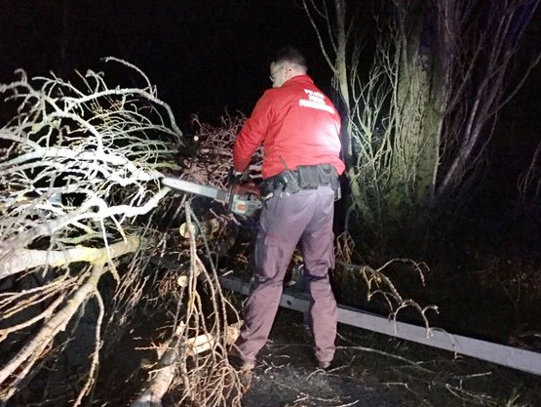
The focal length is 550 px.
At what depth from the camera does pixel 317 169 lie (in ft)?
10.5

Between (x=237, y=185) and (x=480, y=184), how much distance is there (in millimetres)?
3048

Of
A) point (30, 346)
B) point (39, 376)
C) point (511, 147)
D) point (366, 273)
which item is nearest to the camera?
point (30, 346)

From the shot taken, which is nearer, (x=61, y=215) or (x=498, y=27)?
(x=61, y=215)

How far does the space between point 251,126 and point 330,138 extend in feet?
1.62

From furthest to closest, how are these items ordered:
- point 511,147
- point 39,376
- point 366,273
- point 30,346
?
point 511,147 > point 366,273 > point 39,376 > point 30,346

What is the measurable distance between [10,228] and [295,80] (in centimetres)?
191

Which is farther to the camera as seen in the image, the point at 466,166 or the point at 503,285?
the point at 466,166

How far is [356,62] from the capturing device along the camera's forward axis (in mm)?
5030

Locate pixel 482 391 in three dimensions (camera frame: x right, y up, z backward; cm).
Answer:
(120, -106, -310)

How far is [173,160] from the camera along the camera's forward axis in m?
4.83

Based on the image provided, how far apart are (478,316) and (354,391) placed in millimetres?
1283

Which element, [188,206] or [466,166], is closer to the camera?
[188,206]

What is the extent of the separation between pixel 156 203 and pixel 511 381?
254 centimetres

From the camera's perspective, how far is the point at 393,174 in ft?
16.4

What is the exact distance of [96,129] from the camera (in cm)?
415

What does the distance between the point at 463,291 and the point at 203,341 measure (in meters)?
2.12

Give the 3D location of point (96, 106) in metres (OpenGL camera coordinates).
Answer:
(-1.47, 0.82, -4.71)

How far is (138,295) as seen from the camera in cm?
403

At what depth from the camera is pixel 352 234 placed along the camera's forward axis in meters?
5.17

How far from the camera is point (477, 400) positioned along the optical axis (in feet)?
9.90

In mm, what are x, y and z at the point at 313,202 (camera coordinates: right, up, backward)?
(253, 6, -3241)

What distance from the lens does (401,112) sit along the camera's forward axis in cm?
481
